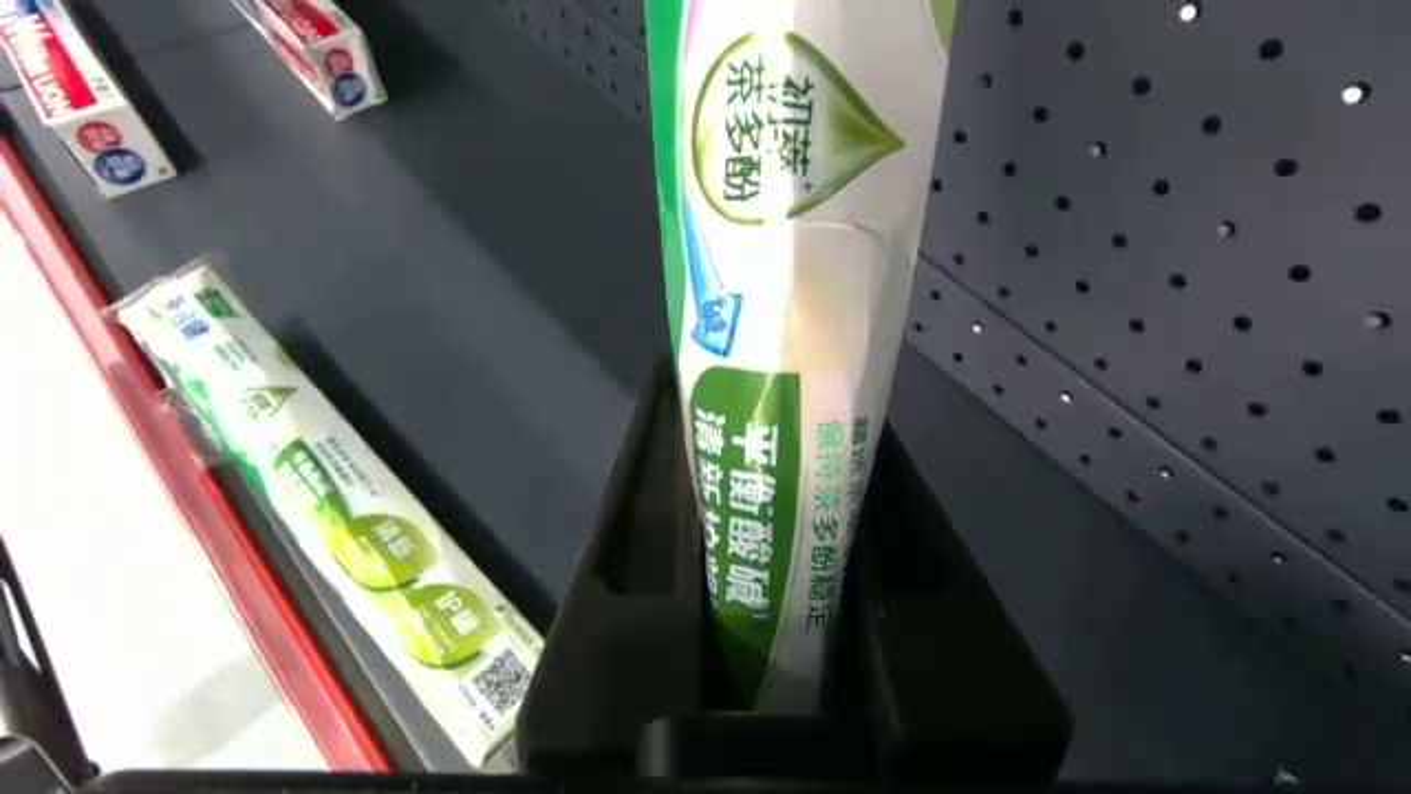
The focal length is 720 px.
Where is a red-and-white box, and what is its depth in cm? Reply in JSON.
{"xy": [84, 109], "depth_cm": 35.3}
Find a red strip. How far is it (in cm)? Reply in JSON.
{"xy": [300, 671], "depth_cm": 26.5}
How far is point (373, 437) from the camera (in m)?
0.322
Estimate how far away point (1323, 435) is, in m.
0.245
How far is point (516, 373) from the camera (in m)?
0.352
